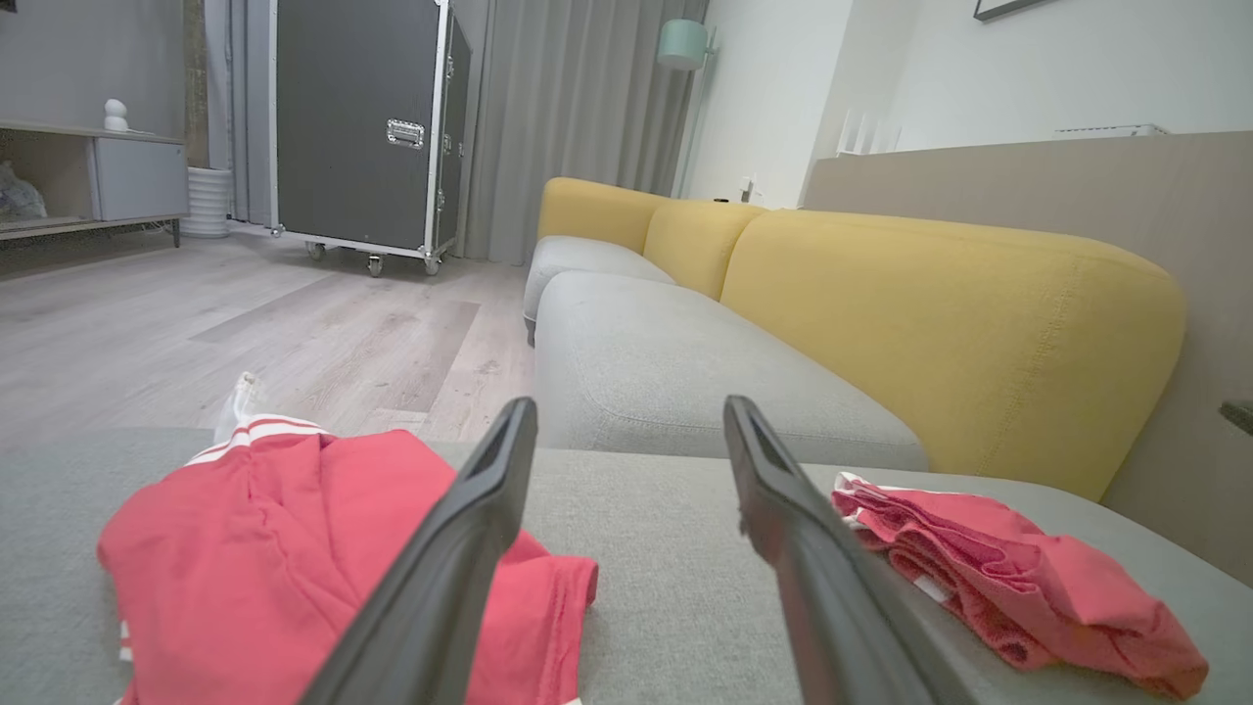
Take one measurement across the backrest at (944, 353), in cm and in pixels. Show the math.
Physical size ≈ 40.2 cm
Edge pixels: (927, 451), (968, 226)
Size in the image = √((968 − 927)² + (451 − 226)²) = 229 px
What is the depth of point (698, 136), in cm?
305.0
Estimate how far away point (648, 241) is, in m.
2.652
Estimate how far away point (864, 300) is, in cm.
97.5
